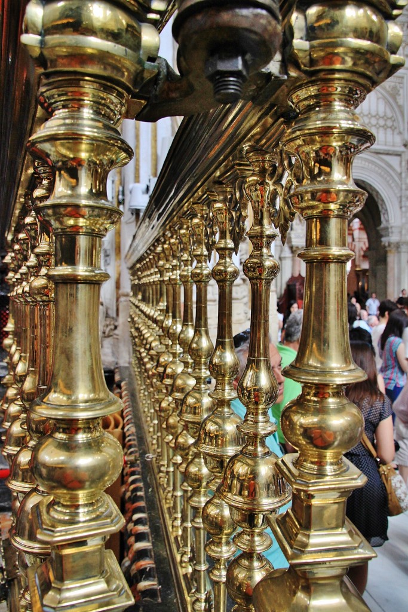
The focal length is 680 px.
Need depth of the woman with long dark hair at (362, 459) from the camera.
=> About 379.0 cm from the camera.
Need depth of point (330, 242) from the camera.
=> About 157.6 cm from the camera.
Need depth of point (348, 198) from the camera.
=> About 156.0 cm from the camera.
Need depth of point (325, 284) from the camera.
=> About 158.1 cm from the camera.
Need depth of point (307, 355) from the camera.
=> About 158.2 cm from the camera.
